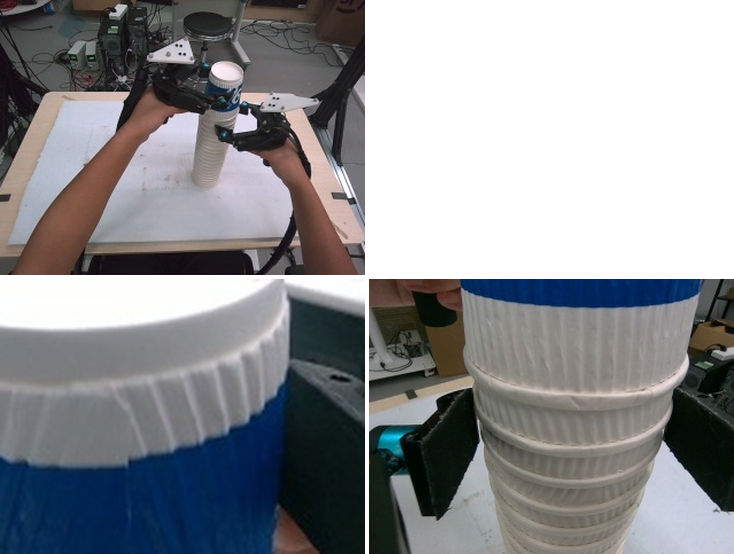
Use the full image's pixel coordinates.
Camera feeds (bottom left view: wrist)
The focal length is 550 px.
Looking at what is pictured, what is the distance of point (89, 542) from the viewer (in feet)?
0.23

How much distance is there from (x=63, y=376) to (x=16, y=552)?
0.085 ft

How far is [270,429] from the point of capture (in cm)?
8.5

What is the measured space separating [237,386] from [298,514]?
0.115ft

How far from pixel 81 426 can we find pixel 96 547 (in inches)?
0.68

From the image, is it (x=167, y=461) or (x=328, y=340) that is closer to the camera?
(x=167, y=461)

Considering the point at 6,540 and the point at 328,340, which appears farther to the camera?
the point at 328,340

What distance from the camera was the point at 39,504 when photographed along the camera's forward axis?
69 mm

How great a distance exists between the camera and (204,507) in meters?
0.08

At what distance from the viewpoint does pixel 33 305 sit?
6.7 centimetres

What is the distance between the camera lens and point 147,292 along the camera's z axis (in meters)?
0.07

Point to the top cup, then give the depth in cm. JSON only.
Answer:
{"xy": [89, 454], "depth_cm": 6.7}

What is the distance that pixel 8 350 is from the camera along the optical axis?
6.3cm

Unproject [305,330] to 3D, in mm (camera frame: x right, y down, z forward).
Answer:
(32, -24, 162)

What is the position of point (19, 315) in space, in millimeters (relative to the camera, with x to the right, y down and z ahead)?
(-20, -12, 64)

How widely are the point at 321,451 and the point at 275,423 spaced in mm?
11

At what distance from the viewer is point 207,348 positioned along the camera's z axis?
0.227ft

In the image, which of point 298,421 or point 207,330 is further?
point 298,421
